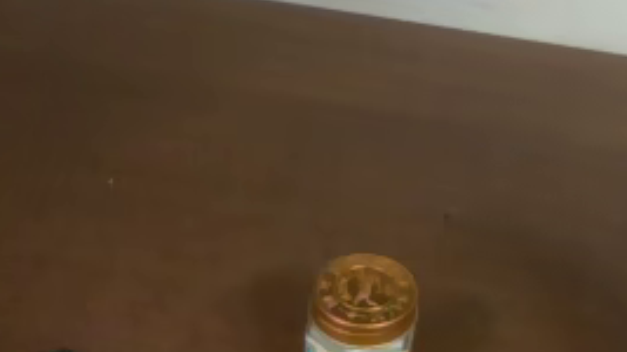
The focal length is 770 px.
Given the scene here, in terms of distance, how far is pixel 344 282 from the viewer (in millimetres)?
289

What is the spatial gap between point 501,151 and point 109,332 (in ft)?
0.809

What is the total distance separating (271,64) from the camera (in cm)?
56.1

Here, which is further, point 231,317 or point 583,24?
point 583,24

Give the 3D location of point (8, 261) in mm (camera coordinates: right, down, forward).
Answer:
(-135, 38, 383)

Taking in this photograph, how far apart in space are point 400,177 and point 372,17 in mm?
241

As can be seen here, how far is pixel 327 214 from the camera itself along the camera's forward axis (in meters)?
0.412

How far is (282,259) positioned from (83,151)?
149mm

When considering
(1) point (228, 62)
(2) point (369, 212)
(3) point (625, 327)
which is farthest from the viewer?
(1) point (228, 62)

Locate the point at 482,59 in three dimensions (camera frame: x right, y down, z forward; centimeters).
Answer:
(13.0, -9.0, 57.4)

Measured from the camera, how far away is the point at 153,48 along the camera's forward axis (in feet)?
1.895

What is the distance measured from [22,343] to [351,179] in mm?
180

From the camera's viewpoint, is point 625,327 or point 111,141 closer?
point 625,327

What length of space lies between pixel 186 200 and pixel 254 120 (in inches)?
3.50

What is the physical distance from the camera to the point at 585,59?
0.580 metres

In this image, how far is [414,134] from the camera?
48.1 cm

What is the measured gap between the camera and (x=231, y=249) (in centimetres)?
38.9

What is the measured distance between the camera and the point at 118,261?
38.1cm

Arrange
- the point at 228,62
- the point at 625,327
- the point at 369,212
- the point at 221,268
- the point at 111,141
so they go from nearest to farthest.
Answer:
the point at 625,327 → the point at 221,268 → the point at 369,212 → the point at 111,141 → the point at 228,62

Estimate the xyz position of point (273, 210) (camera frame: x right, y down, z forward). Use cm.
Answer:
(-1.9, 1.7, 41.4)

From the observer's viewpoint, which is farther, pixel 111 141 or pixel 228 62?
pixel 228 62

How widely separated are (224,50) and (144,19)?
0.082 m

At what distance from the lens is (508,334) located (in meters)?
0.338
